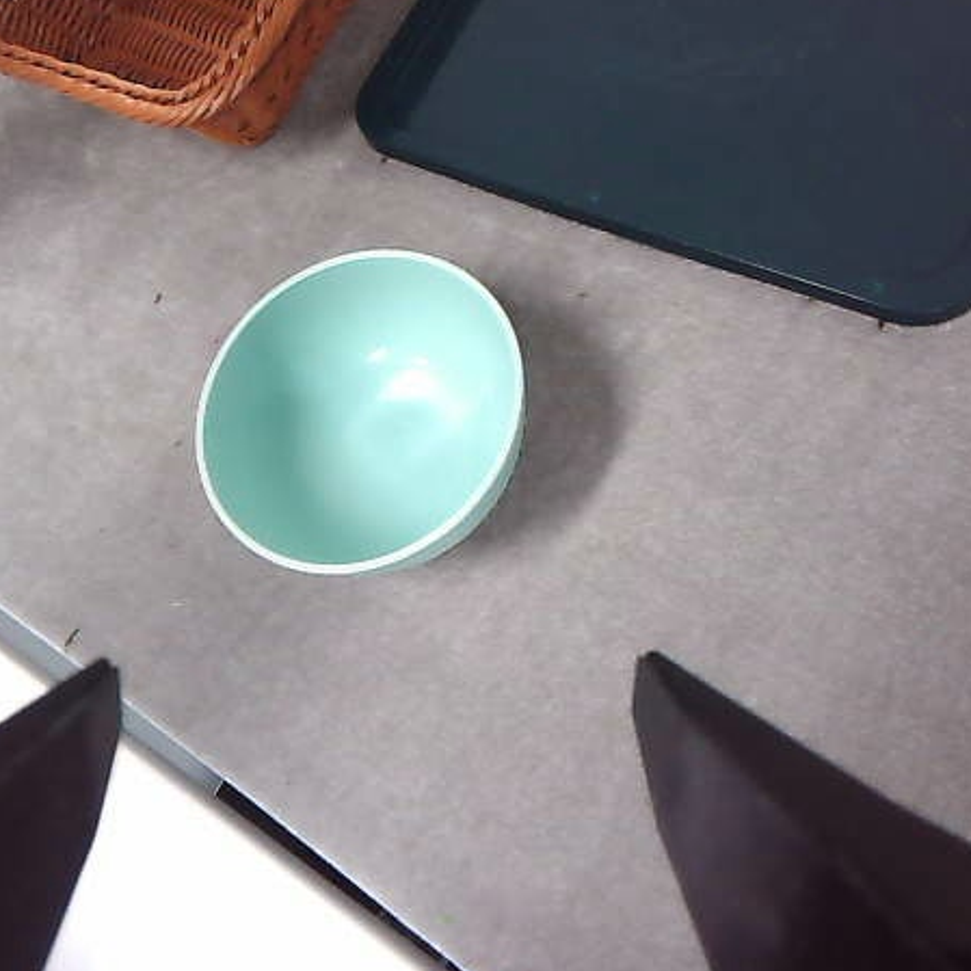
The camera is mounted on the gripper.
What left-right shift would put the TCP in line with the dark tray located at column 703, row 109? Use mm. 128 millimeters right
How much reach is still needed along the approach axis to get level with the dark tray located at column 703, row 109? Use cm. 30 centimeters
